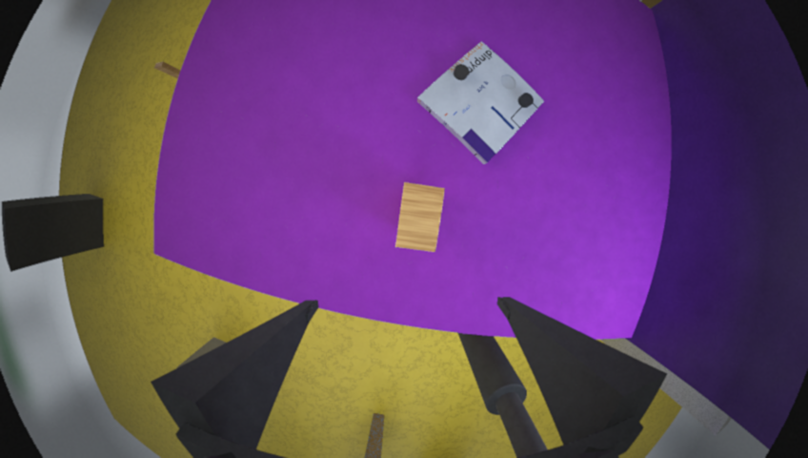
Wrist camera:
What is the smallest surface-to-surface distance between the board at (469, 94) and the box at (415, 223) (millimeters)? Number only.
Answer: 89
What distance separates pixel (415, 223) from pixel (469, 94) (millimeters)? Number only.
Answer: 240
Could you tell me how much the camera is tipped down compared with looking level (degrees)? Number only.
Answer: 83
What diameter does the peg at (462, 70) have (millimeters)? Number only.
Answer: 22
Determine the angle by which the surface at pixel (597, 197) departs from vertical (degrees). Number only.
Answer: 90
